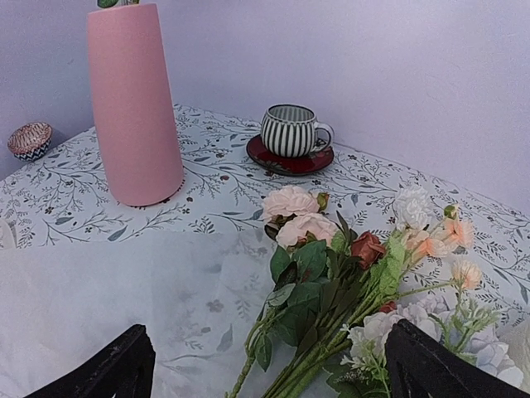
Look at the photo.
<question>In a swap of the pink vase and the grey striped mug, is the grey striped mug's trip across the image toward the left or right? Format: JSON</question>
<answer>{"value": "left"}</answer>
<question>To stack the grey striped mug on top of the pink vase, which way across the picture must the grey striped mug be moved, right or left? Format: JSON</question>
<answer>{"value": "left"}</answer>
